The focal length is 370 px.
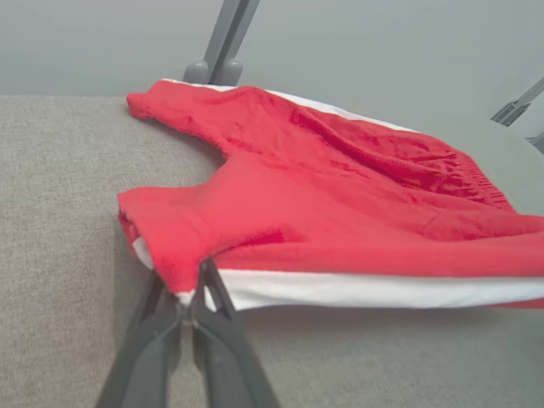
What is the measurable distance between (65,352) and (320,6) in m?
0.66

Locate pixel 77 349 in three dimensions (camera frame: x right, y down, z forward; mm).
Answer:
(-89, 67, 152)

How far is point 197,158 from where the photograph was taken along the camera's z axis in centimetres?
27.7

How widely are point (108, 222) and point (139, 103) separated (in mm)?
120

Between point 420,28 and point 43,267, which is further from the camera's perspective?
point 420,28

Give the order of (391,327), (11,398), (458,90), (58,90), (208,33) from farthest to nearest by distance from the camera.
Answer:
(458,90), (208,33), (58,90), (391,327), (11,398)

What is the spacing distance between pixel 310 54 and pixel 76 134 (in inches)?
22.72

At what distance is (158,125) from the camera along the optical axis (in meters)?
0.29

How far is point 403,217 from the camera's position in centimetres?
28.6

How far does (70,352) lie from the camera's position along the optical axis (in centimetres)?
14.9

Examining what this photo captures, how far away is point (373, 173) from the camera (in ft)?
1.13

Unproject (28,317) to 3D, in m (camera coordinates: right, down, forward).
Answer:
(-0.112, 0.053, 0.150)

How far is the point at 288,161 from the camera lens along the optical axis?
0.30 metres

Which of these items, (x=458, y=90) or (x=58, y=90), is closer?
(x=58, y=90)

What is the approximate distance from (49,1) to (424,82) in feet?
2.68

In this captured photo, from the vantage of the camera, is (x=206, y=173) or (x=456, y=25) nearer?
(x=206, y=173)

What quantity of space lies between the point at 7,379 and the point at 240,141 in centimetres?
22.3

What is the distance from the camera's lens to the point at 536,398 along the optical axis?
0.28 m

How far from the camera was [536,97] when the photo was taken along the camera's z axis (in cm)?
118.0

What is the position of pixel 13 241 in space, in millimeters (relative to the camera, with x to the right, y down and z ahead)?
(-134, 19, 169)

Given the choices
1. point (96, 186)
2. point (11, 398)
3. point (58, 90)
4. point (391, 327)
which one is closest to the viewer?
point (11, 398)

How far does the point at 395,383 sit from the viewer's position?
0.23 m

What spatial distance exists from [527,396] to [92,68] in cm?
60.5
